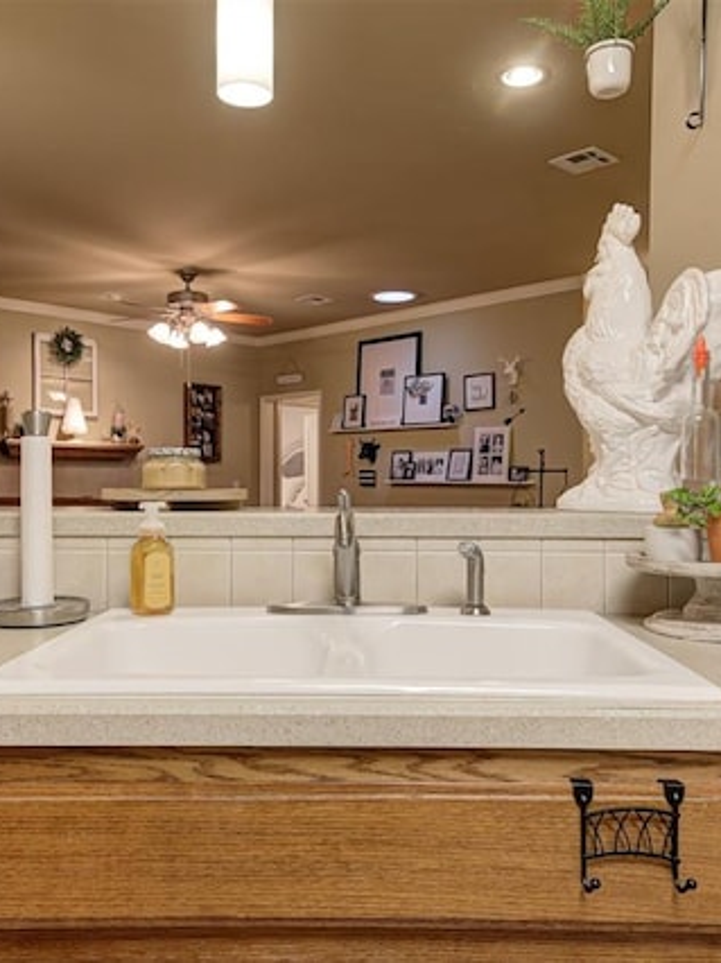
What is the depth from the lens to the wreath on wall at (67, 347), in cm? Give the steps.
Edge pixels: (66, 326), (66, 368)
Physical span across the line of sight ~ 33.2 cm
Span in pixels = 368 - 326 = 42 px
Focal length ~ 800 px
Distance = focal length * physical span / span in pixels = 800 * 33.2 / 42 = 632.4 cm
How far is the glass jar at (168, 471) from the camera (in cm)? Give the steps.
Edge pixels: (140, 469), (205, 467)
Physical span across the line of sight ~ 15.2 cm
Span in pixels = sqrt((205 - 140)**2 + (469 - 467)**2) = 65 px
Distance = focal length * physical span / span in pixels = 800 * 15.2 / 65 = 187.1 cm
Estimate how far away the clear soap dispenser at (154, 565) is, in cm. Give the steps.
Edge pixels: (152, 501), (151, 616)
Physical span across the line of sight ~ 18.5 cm
Span in pixels = sqrt((152 - 151)**2 + (616 - 501)**2) = 115 px
Distance = focal length * physical span / span in pixels = 800 * 18.5 / 115 = 128.7 cm
